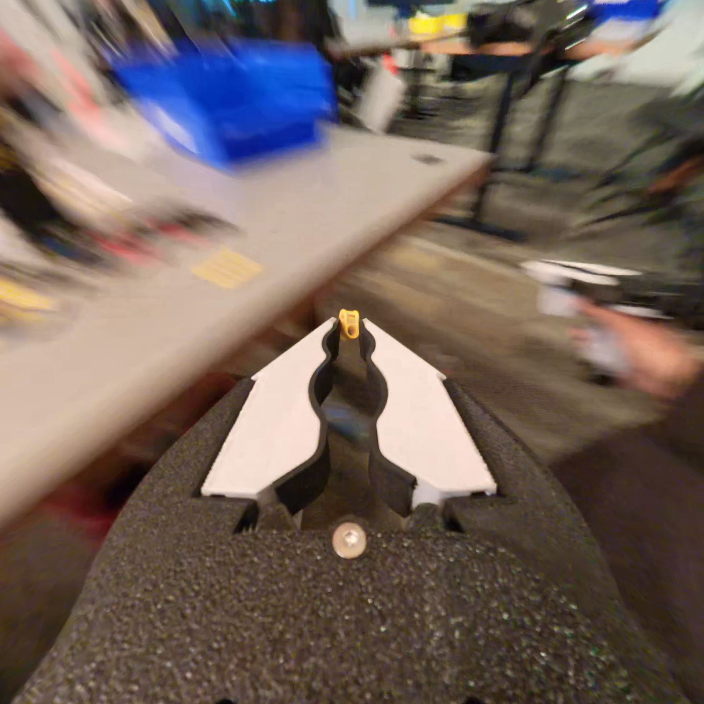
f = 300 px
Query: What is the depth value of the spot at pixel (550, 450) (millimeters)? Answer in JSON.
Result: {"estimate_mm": 837}
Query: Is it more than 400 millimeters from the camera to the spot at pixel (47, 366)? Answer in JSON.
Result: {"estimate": false}
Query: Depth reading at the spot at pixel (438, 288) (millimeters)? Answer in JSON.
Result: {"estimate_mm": 1359}
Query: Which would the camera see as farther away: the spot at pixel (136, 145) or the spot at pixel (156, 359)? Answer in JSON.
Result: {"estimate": "spot at pixel (136, 145)"}
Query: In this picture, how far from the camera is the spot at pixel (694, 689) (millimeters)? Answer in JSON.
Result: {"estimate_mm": 149}
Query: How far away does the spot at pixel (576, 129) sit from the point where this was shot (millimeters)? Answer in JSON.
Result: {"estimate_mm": 2889}
